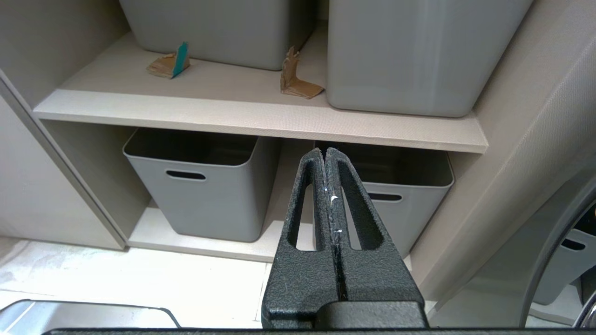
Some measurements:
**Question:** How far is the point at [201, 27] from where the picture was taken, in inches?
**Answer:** 21.2in.

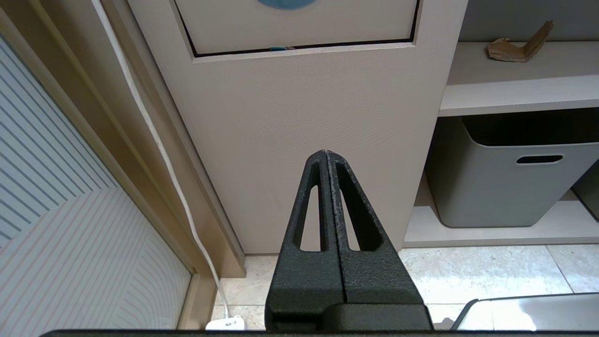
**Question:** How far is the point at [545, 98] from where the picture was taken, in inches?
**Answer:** 18.3in.

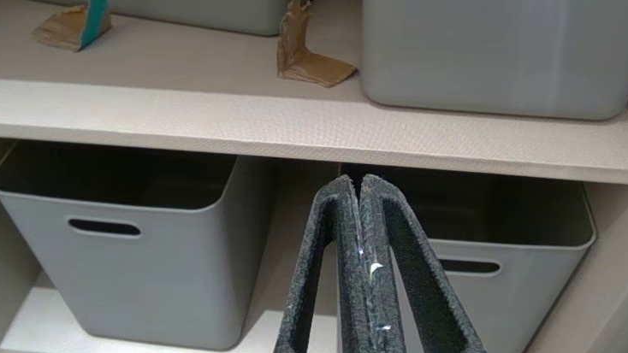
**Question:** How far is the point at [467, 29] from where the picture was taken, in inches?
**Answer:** 16.9in.

